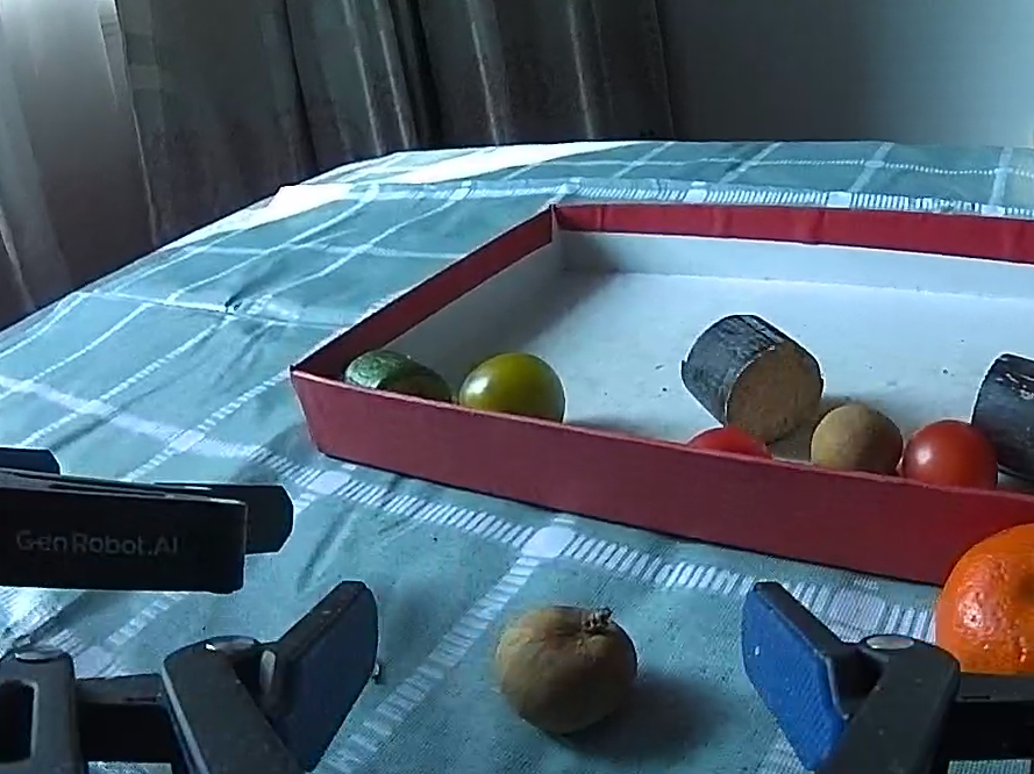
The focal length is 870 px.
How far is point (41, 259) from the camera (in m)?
0.835
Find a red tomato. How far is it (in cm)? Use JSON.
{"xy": [948, 452], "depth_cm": 21.4}
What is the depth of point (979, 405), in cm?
22.4
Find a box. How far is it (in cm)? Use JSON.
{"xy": [903, 301], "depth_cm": 34.1}
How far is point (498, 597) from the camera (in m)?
0.228
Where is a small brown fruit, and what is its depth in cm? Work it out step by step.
Position in the image: (560, 663)
Opposite edges: (509, 702), (620, 628)
Size in the image = √((620 − 509)² + (702 − 628)²) = 133 px
Actual size ≈ 2.9 cm
Distance = focal length × actual size / size in the image = 870 × 2.9 / 133 = 19.0 cm
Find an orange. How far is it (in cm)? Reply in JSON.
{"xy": [1032, 589], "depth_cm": 15.1}
